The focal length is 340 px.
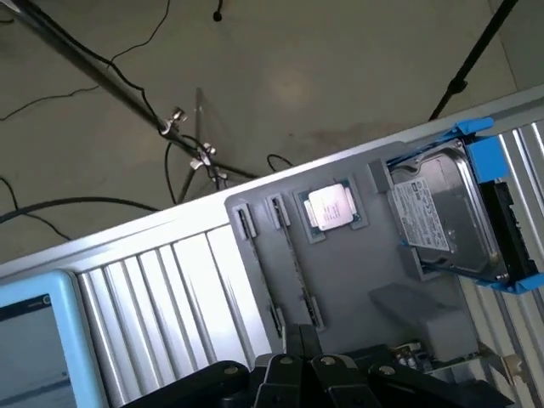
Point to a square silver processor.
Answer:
(331, 207)

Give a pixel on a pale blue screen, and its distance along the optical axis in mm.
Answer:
(33,339), 328 mm

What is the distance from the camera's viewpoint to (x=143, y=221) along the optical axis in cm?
36.6

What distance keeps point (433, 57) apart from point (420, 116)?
0.240 m

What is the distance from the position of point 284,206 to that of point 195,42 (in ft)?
3.787

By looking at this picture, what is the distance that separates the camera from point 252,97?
1256 millimetres

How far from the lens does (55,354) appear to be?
0.327 meters

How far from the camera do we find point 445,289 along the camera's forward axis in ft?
1.156

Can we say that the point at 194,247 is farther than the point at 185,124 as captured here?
No

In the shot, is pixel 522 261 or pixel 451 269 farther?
pixel 451 269

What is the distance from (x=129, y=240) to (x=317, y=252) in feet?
0.671

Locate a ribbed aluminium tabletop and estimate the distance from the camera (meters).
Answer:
(169, 288), 0.366 meters

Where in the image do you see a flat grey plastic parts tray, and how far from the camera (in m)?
(356, 273), 0.354 m

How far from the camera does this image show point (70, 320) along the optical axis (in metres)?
0.329

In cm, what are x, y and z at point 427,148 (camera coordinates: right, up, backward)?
(11.9, 4.6, -25.5)

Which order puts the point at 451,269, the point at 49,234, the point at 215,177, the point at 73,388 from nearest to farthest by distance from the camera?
the point at 451,269 < the point at 73,388 < the point at 215,177 < the point at 49,234

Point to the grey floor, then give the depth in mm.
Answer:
[298, 85], 1260 mm

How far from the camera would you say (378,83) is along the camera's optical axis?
126.0 centimetres

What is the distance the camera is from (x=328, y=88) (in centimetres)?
125.9

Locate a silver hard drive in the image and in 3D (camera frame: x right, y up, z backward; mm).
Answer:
[443,212], at (130, -4, -251)

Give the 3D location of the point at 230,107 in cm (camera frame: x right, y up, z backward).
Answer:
(-15.2, 37.6, -125.2)

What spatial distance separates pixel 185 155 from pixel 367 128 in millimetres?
685

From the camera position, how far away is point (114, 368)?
0.359 meters
